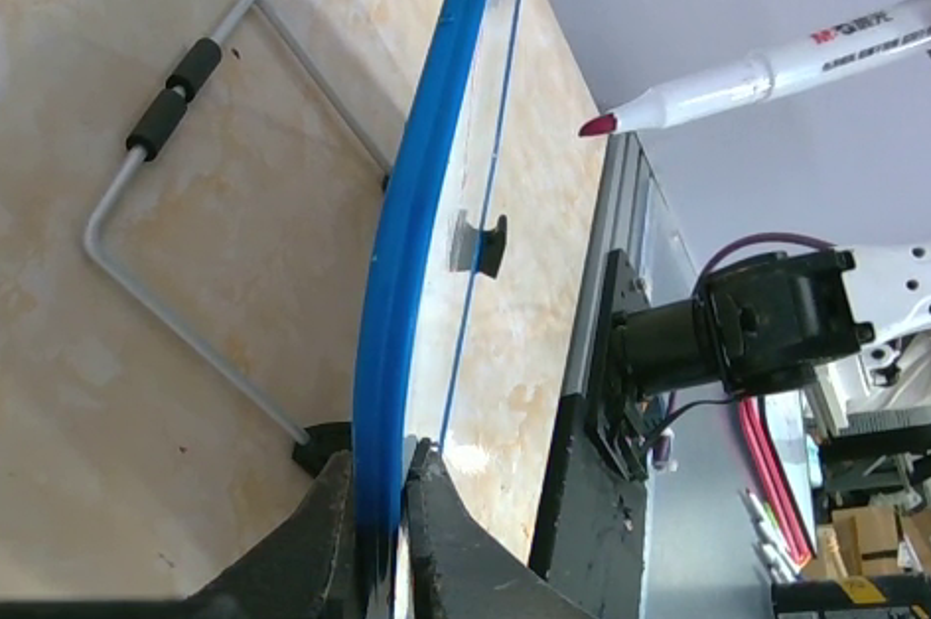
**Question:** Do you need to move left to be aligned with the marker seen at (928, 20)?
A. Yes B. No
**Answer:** B. No

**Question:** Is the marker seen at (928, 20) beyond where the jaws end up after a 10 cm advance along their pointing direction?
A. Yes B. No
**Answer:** B. No

